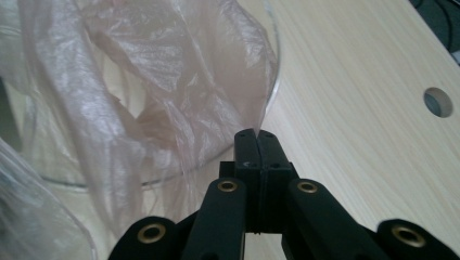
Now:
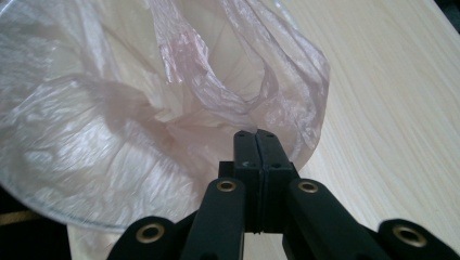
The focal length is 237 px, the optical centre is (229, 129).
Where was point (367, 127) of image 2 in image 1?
[329, 91]
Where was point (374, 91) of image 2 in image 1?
[335, 58]
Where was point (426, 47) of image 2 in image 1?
[380, 14]
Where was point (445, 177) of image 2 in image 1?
[400, 131]
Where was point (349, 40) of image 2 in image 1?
[309, 11]
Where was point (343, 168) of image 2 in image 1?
[309, 131]
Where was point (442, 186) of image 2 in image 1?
[398, 140]
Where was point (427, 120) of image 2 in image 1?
[384, 82]
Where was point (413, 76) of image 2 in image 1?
[370, 42]
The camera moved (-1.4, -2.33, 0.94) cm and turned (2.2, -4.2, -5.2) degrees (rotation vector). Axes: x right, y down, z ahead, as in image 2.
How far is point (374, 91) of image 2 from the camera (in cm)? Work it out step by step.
In image 1: (335, 58)
Lens distortion: small
Corrected for the turn = (335, 58) rotated by (-2.2, 4.2, 5.2) degrees = (361, 76)
Shift in y = 76 − 91 = -15 px
Pixels from centre = 76 − 129 = -53 px
Depth = (focal length × move down − pixels from centre × move ahead) / shift = (237 × (-2.33) − (-53) × 0.94) / (-15) = (-552.21 − (-49.82)) / (-15) = -502.39 / (-15) = 33.5 cm
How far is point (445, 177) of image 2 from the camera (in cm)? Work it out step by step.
In image 1: (400, 131)
Lens distortion: small
Corrected for the turn = (400, 131) rotated by (-2.2, 4.2, 5.2) degrees = (427, 158)
Shift in y = 158 − 177 = -19 px
Pixels from centre = 158 − 129 = 29 px
Depth = (focal length × move down − pixels from centre × move ahead) / shift = (237 × (-2.33) − 29 × 0.94) / (-19) = (-552.21 − 27.26) / (-19) = -579.47 / (-19) = 30.5 cm
